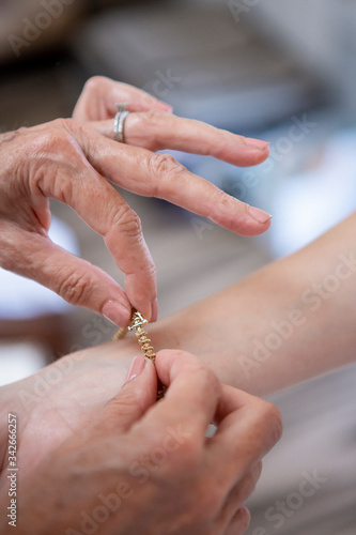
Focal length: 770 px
Give an estimate of the overall length of the silver ring band.
1.8cm
Checking: how far is the gold bracelet at 141,341 from the silver ring band at 120,122?
Options: 4.5cm | 17.1cm | 7.0cm | 10.9cm
10.9cm
